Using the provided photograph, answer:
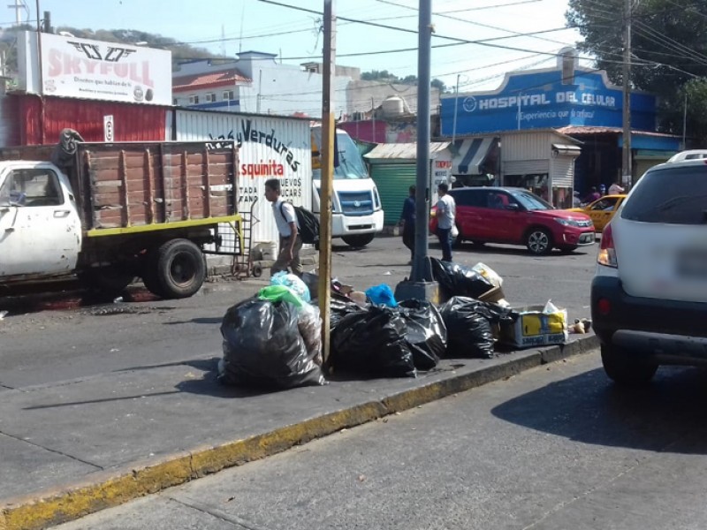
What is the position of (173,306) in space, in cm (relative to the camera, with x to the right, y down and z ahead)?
(-254, 59, 1193)

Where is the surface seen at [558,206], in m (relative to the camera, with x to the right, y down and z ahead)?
(8.14, -2.33, 33.47)

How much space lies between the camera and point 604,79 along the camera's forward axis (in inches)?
1491

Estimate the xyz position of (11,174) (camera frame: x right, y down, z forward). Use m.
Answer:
(-4.33, -1.15, 10.72)

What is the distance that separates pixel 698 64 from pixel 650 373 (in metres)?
37.1

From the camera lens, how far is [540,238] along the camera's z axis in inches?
819

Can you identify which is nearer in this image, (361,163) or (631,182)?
(361,163)

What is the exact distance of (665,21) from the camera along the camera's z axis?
4053cm

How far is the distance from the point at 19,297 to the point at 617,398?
8878 mm

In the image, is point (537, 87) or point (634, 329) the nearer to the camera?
point (634, 329)

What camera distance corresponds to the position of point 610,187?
33031 millimetres

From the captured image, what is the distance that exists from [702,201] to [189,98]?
5694cm

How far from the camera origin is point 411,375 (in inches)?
278

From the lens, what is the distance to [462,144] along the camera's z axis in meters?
35.1

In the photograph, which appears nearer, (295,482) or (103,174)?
(295,482)

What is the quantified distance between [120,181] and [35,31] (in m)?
5.18

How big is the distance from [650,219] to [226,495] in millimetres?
3620

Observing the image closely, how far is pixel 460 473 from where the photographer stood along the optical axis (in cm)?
520

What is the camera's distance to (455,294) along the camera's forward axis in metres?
9.24

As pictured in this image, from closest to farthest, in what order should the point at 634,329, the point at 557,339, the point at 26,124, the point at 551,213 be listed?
the point at 634,329
the point at 557,339
the point at 26,124
the point at 551,213

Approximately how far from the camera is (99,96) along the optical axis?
15773 mm

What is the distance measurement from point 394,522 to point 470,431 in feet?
5.83

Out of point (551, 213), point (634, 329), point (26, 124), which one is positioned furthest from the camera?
point (551, 213)
